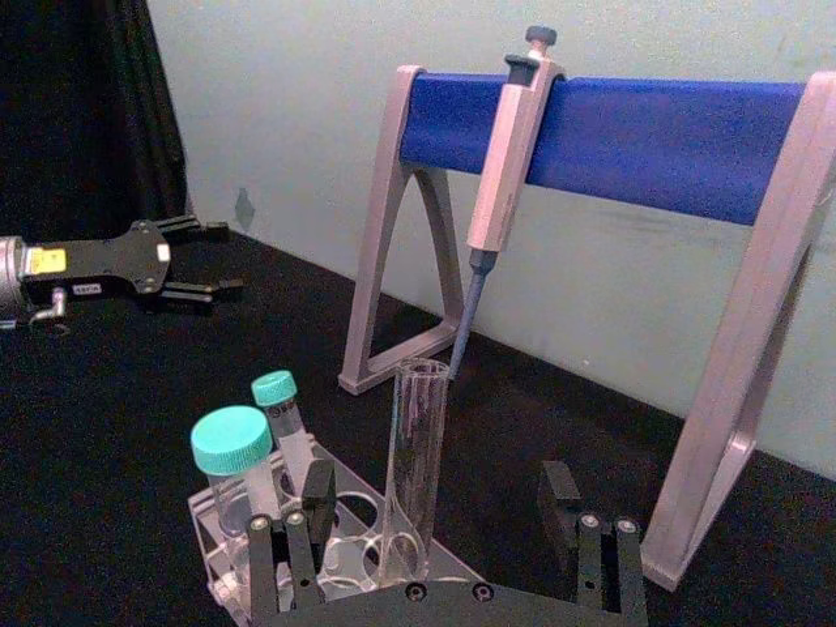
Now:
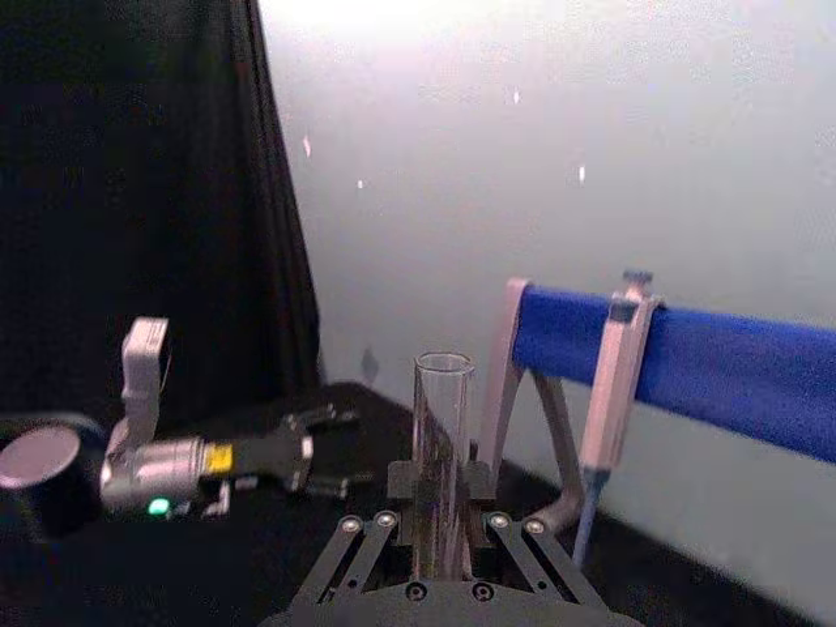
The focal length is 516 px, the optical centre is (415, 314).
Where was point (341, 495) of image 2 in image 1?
[206, 300]
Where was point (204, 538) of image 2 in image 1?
[46, 374]
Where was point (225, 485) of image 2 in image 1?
[59, 290]
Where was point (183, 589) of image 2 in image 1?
[20, 422]
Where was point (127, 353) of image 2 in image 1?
out of view
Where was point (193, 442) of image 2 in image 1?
[10, 240]
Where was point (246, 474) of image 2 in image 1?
[86, 278]
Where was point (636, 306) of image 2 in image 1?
[537, 67]
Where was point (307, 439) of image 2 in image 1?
[163, 246]
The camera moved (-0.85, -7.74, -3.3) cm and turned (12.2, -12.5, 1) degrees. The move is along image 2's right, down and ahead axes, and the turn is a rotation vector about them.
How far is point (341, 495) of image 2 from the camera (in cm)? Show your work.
Match in image 1: (206, 300)
Lens distortion: small
Without the rotation = (206, 300) rotated by (-12.2, 12.5, -1) degrees = (327, 411)
Shift in y = 411 − 495 = -84 px
Pixels from centre = 411 − 314 = 97 px
Depth = (focal length × move down − pixels from centre × move ahead) ÷ shift = (516 × (-7.74) − 97 × (-3.3)) ÷ (-84) = (-3993.84 − (-320.1)) ÷ (-84) = -3673.74 ÷ (-84) = 43.7 cm
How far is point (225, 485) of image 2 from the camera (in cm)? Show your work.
Match in image 1: (59, 290)
Lens distortion: small
Without the rotation = (59, 290) rotated by (-12.2, 12.5, -1) degrees = (203, 402)
Shift in y = 402 − 485 = -83 px
Pixels from centre = 402 − 314 = 88 px
Depth = (focal length × move down − pixels from centre × move ahead) ÷ shift = (516 × (-7.74) − 88 × (-3.3)) ÷ (-83) = (-3993.84 − (-290.4)) ÷ (-83) = -3703.44 ÷ (-83) = 44.6 cm
